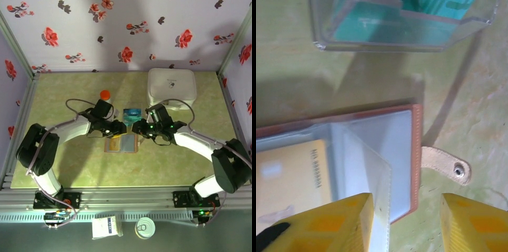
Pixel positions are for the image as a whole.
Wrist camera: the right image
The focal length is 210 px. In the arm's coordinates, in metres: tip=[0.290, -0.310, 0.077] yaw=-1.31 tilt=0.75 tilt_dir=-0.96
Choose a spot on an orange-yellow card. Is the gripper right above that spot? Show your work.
Orange-yellow card: pixel (277, 181)
Going straight down, the gripper lands at: (356, 157)
Offset right in the image: about -0.044 m
Offset up in the image: about -0.002 m
Image right, in the arm's axes = (cos(yaw), sin(yaw)) = (cos(-1.31), sin(-1.31)) = (0.258, -0.966)
Image up, in the arm's axes = (-sin(yaw), cos(yaw)) = (0.966, 0.258)
Move = offset right * image right + offset up * image up = -0.044 * (0.258, -0.966) + (-0.002) * (0.966, 0.258) = (-0.013, 0.042) m
Goal = tip + move = (0.290, -0.310) + (-0.013, 0.042) = (0.277, -0.268) m
Length of the move = sqrt((-0.013)^2 + 0.042^2) = 0.044 m
Lined up (within 0.02 m)? 0.044 >= 0.02, so no
